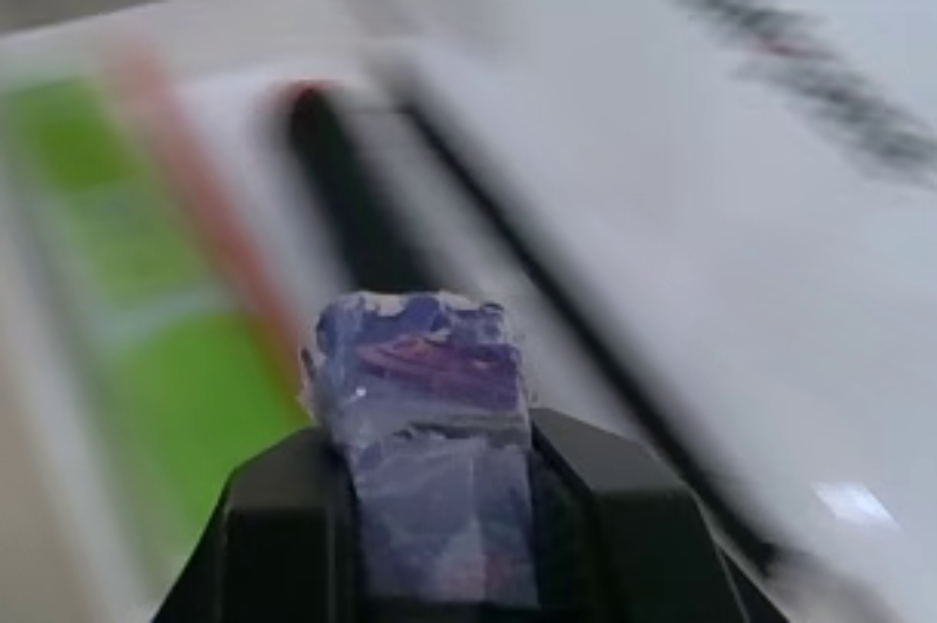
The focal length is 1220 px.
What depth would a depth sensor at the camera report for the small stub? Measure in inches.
3.3
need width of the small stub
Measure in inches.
0.5
